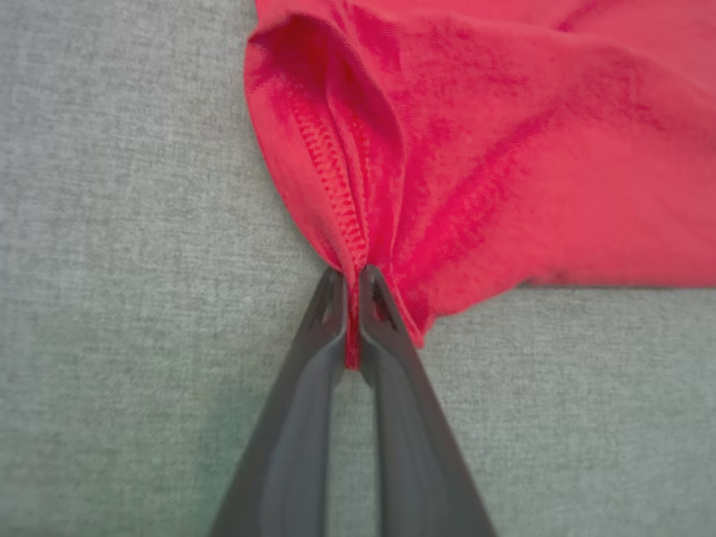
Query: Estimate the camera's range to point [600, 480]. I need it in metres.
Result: Close to 0.110 metres.
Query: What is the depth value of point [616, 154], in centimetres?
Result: Maybe 12.7 centimetres.
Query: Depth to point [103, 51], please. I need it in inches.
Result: About 3.5 inches from the camera.
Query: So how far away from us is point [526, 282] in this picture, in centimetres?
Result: It's about 11.3 centimetres away.
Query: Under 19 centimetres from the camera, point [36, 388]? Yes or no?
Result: yes
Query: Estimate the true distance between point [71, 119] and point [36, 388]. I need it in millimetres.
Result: Best guess: 65 millimetres.
